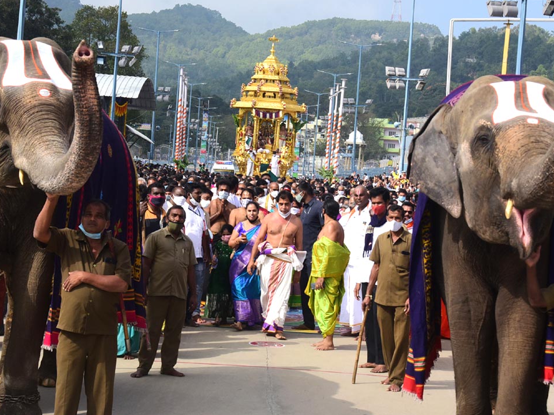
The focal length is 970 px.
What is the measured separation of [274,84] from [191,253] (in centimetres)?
4794

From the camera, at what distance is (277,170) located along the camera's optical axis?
39.6 metres

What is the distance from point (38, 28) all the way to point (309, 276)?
4162cm

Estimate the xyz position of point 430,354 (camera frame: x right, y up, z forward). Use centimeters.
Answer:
(104, -99, 652)

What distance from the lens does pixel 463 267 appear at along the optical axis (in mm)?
5809

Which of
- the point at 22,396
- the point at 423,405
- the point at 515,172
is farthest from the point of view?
the point at 423,405

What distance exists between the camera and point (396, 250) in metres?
8.65

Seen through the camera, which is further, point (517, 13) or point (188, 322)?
point (517, 13)

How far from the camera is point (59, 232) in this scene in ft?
18.7

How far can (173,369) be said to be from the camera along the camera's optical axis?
8.40 metres

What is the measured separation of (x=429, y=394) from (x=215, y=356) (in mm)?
2294

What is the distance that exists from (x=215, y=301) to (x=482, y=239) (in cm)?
675

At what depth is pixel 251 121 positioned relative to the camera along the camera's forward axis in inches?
2298

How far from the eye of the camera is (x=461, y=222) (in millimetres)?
5817

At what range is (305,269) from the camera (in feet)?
39.6

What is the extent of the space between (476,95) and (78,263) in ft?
8.37

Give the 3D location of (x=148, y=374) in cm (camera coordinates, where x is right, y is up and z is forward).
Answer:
(-112, -145, 841)

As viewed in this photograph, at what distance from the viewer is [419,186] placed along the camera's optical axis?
5.95 m

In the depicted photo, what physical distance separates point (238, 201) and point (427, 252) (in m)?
8.09

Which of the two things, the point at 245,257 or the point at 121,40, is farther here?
the point at 121,40

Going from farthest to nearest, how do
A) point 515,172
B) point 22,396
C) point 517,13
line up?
point 517,13 → point 22,396 → point 515,172

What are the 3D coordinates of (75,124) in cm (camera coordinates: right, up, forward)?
(-103, 42, 496)

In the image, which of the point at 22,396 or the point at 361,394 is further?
the point at 361,394
